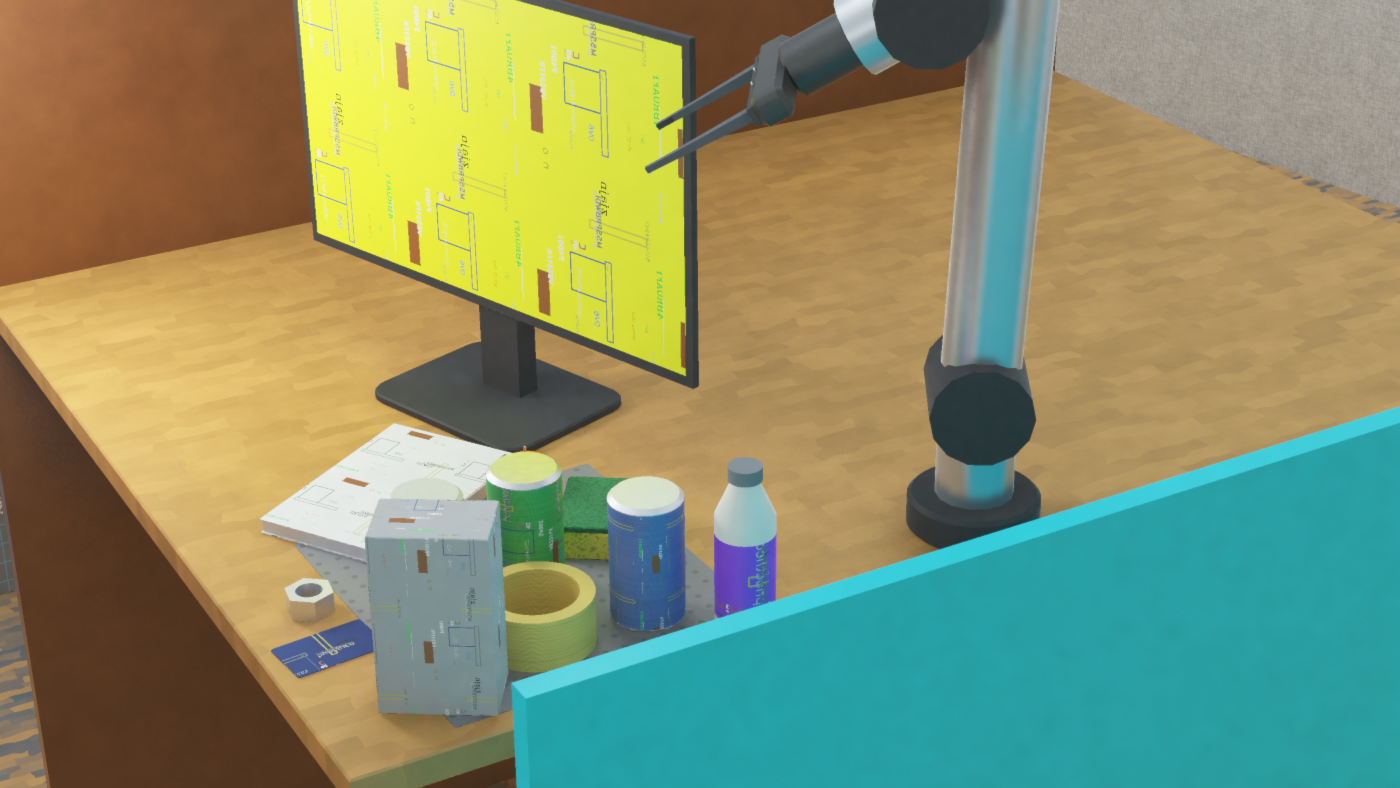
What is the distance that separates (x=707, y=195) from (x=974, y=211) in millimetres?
948

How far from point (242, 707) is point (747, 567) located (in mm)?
1314

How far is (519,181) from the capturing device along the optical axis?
7.611 feet

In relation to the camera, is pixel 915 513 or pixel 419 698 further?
pixel 915 513

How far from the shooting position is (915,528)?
220.1 centimetres

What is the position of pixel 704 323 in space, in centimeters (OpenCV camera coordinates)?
(0.5, -7.8, 263.5)

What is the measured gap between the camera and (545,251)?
232.9 cm

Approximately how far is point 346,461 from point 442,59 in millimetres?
403

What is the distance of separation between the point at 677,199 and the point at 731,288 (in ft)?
1.80

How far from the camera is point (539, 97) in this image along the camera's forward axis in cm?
225.8

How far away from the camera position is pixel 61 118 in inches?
106.34

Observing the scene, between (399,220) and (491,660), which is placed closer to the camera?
(491,660)

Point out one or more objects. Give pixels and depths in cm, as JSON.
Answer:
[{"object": "nut", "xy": [309, 600], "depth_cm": 207.8}, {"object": "monitor", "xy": [510, 193], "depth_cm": 233.5}]

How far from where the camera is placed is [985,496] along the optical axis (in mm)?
2176

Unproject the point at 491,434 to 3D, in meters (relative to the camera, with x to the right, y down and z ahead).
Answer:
(-0.208, 0.040, 2.379)

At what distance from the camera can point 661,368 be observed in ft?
7.46

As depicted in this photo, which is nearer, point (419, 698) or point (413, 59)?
point (419, 698)

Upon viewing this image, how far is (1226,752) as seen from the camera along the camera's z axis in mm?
1827
